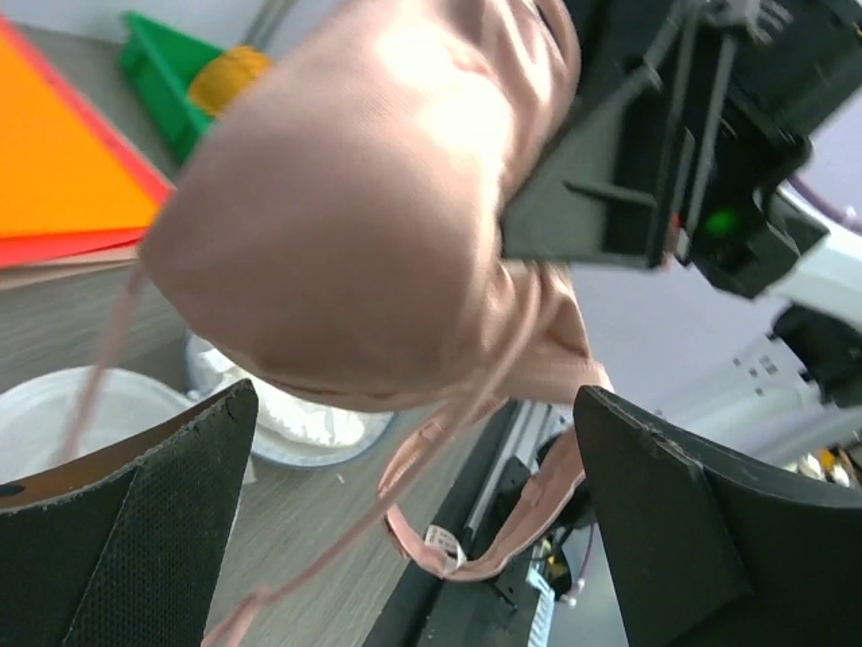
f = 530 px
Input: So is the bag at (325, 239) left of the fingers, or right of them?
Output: Left
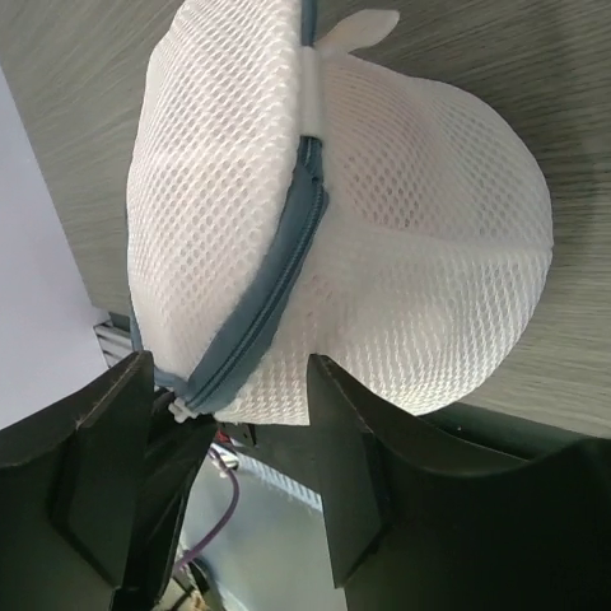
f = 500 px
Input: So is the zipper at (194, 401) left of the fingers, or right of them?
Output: Left
